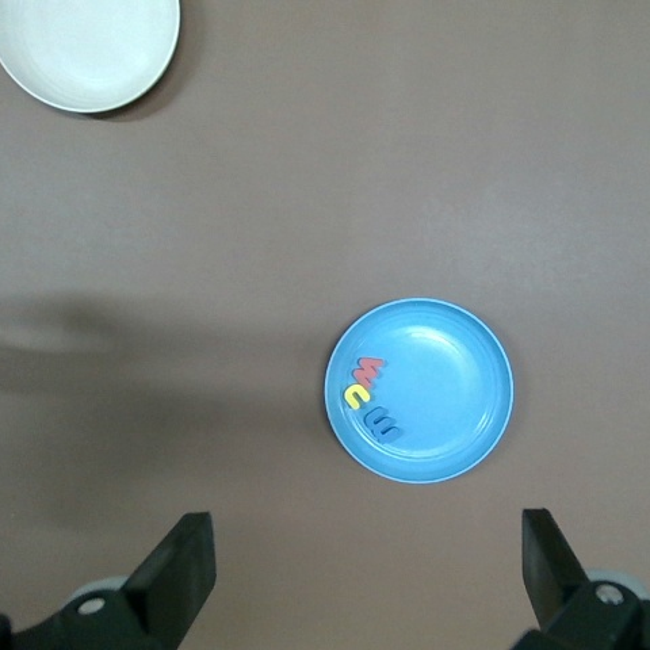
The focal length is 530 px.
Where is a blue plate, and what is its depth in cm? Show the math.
Location: (420, 373)
Edges: (325, 390), (512, 390)
Span in pixels = 512 - 325 = 187 px
Real span ≈ 19.7 cm
Depth = focal length * real span / span in pixels = 530 * 19.7 / 187 = 55.8 cm
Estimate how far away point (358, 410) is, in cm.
56.7
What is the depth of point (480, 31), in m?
0.544
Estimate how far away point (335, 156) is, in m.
0.556
